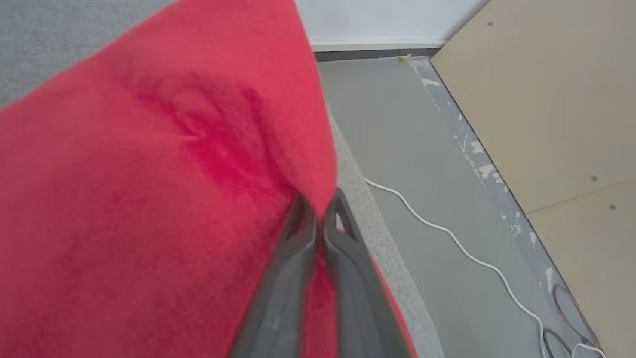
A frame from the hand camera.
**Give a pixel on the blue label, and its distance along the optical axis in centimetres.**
not in this picture

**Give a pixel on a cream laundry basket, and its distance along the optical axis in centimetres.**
cream laundry basket not found

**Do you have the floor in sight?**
yes

